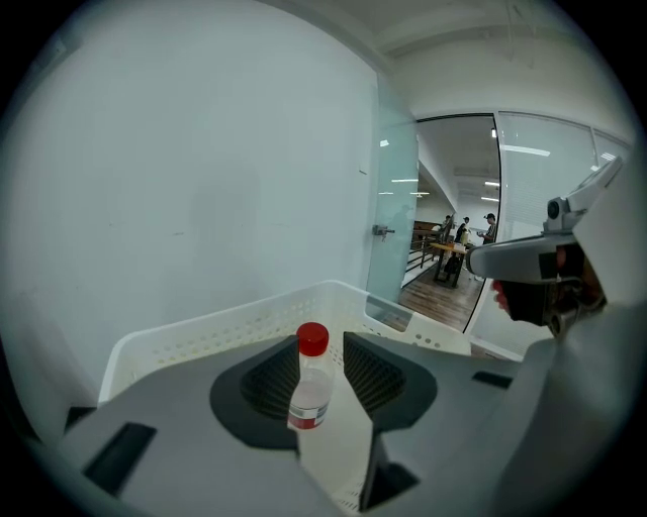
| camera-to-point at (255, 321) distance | 20 cm |
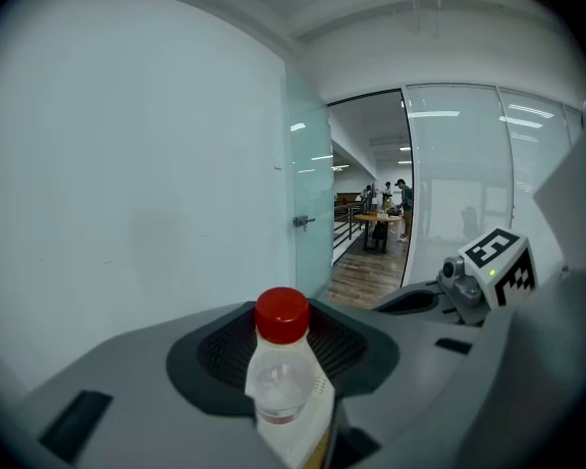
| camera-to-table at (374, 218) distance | 282 cm |
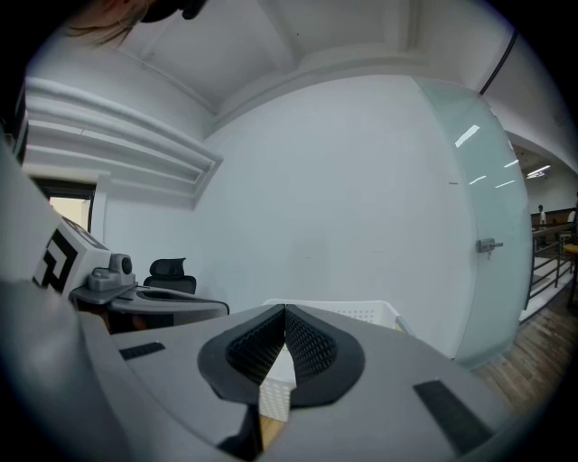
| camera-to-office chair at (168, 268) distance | 83 cm |
